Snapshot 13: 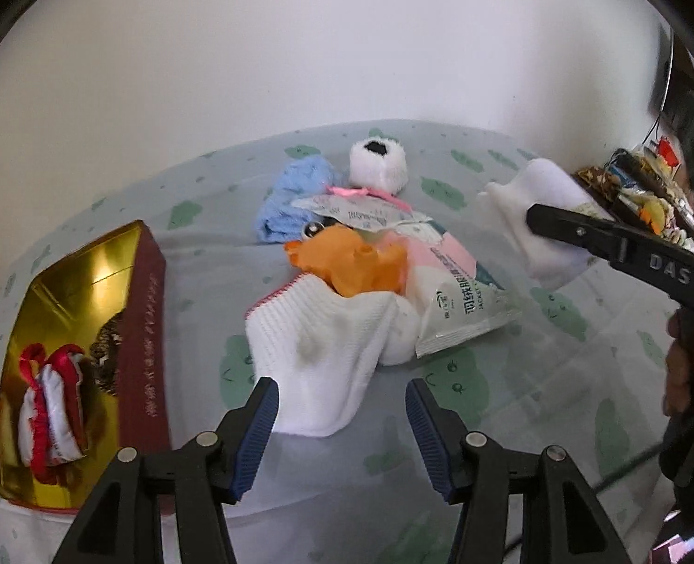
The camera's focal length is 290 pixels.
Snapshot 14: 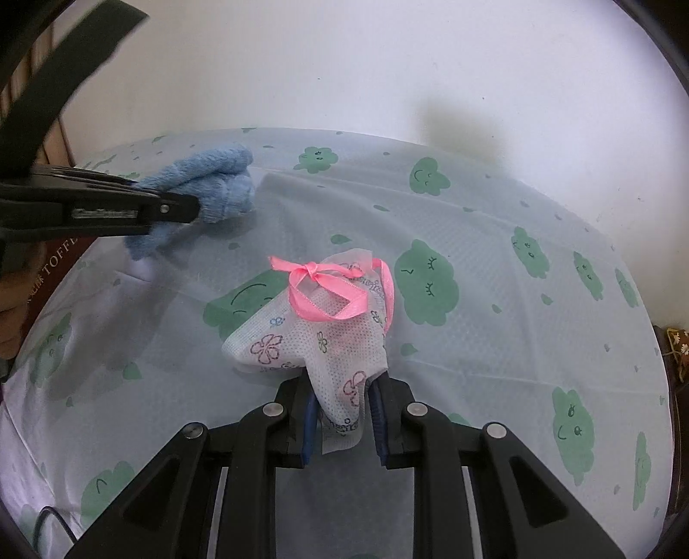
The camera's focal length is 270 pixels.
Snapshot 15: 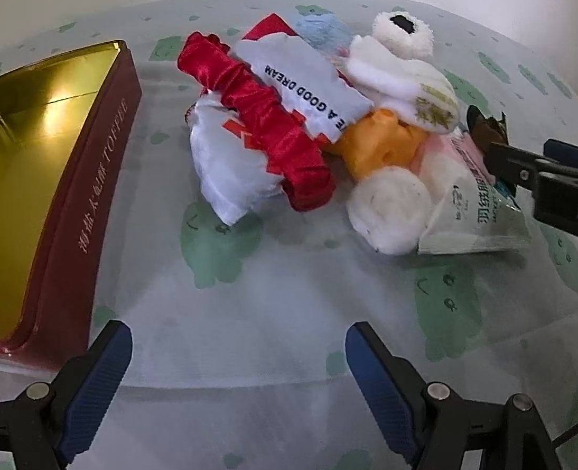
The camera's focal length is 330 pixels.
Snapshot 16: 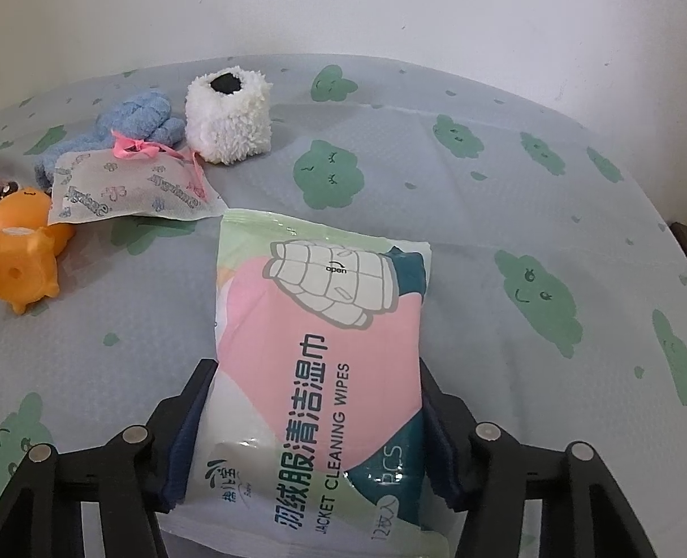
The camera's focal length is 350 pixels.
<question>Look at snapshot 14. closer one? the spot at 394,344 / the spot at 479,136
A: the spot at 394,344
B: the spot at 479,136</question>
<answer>A</answer>
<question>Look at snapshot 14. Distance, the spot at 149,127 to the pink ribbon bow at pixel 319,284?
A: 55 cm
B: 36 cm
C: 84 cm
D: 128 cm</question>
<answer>A</answer>
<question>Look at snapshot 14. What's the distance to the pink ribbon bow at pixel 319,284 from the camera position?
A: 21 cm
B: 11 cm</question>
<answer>B</answer>
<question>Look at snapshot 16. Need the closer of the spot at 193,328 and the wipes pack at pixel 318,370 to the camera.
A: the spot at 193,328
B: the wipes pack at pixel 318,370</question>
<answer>B</answer>
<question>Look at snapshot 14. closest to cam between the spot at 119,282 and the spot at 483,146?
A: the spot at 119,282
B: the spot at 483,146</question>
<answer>A</answer>
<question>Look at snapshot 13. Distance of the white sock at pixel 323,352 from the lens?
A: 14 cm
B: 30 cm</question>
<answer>A</answer>
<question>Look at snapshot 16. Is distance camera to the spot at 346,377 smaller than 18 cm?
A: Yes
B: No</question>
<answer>A</answer>
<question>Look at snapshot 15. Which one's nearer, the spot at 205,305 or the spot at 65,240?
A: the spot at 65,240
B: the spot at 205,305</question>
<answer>A</answer>
